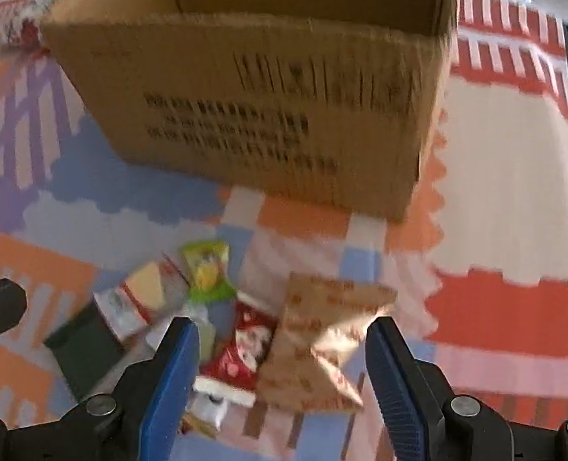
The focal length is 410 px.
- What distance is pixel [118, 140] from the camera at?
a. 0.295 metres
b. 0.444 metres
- a
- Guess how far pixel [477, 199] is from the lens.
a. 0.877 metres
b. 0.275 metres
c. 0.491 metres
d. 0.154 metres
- b
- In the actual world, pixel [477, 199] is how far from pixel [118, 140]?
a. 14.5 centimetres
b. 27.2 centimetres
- b
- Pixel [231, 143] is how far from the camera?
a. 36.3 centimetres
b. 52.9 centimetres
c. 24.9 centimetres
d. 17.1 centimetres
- c
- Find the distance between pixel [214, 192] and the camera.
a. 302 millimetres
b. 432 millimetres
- a
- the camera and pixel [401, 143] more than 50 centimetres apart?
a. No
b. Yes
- a
